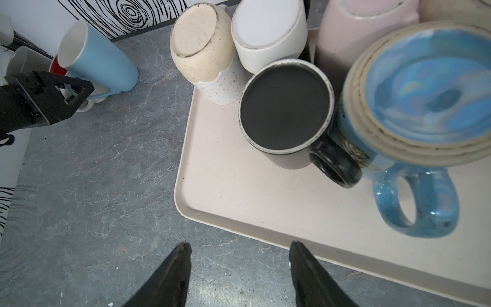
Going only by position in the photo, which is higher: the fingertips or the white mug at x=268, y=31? the white mug at x=268, y=31
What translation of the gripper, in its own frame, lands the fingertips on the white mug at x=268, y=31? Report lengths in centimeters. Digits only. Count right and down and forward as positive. 2.8, -10.9, 12.2
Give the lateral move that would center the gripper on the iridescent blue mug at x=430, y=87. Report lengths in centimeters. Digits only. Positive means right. 10.6
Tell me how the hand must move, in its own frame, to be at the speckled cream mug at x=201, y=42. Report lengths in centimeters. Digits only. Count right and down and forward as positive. -4.0, -10.4, 16.1
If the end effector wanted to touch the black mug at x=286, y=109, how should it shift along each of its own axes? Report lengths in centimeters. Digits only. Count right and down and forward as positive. 4.0, -5.4, 8.0
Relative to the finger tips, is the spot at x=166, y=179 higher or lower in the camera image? higher
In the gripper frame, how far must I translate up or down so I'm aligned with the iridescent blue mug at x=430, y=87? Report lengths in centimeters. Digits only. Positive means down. -7.5
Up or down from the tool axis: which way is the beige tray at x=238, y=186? down
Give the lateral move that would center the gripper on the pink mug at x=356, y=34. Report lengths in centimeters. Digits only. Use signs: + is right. 9.4
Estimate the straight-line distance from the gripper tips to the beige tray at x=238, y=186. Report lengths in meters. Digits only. 0.152
